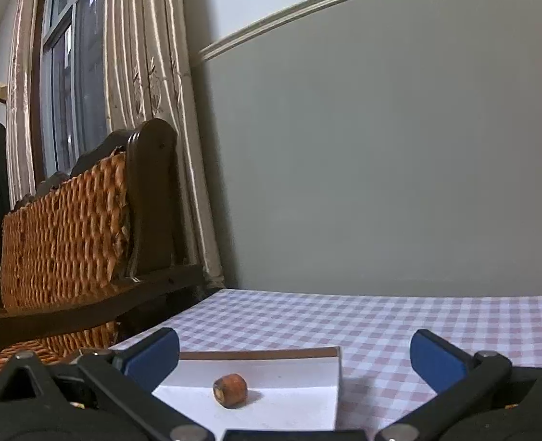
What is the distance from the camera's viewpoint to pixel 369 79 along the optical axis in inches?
22.03

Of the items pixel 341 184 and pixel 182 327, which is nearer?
pixel 182 327

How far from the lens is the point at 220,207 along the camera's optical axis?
0.810m

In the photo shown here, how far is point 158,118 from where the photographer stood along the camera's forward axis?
749 mm

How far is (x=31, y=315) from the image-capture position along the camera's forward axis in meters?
0.447

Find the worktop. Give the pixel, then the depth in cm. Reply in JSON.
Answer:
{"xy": [401, 320], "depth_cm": 45.2}

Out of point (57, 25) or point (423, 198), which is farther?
point (57, 25)

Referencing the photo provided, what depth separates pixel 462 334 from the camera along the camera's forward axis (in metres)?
0.370

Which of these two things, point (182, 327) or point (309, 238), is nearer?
point (182, 327)

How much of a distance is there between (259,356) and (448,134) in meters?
0.422

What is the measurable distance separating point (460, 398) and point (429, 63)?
56.0cm

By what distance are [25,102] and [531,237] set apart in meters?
2.264

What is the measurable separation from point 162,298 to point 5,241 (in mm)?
1447

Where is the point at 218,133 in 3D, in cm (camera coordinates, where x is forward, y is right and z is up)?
(78.4, -11.9, 19.5)

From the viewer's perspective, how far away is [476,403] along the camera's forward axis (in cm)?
6.0

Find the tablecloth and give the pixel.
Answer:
[449,330]

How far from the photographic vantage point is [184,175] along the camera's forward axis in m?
0.785

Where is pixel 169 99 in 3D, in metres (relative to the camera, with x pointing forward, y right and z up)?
(0.776, -0.238, 0.281)

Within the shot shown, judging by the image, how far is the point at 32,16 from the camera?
5.251 ft
